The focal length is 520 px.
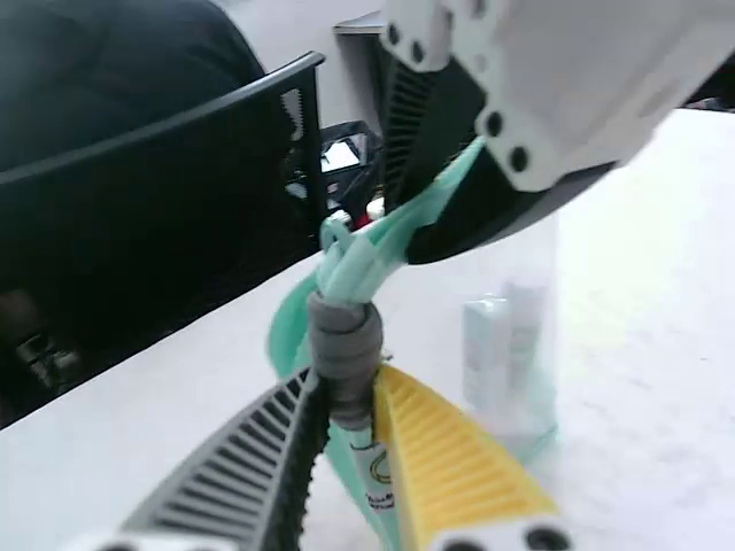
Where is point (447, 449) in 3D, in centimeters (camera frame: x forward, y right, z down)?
(9.8, 1.5, 3.3)

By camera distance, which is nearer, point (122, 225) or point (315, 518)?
point (315, 518)

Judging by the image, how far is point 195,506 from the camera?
8.1 centimetres

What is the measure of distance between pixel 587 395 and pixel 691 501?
8.2 centimetres

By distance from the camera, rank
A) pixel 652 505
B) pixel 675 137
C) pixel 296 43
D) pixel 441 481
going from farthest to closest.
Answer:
pixel 296 43, pixel 675 137, pixel 652 505, pixel 441 481

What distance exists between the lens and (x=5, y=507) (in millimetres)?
395

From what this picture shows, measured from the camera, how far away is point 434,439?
101 millimetres

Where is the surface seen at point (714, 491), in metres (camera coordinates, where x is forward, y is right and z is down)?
(0.261, 0.175, 0.110)

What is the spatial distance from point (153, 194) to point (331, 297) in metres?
0.567

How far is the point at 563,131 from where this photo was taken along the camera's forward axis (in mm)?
105

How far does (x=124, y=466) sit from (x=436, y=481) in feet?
1.243

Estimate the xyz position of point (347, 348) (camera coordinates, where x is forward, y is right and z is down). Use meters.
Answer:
(0.122, -0.005, 0.017)

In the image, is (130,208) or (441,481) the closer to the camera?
(441,481)

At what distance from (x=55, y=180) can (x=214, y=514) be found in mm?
586

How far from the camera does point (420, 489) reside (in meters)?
0.088

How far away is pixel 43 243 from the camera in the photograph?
59.2 cm

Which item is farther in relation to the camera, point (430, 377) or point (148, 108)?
point (148, 108)

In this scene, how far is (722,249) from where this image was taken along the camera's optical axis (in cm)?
40.7

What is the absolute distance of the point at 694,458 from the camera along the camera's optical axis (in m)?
0.278

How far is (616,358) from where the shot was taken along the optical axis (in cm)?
34.7

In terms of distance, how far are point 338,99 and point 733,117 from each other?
1.905 metres

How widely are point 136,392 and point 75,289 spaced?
26.0 centimetres

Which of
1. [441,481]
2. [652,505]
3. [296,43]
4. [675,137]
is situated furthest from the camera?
[296,43]
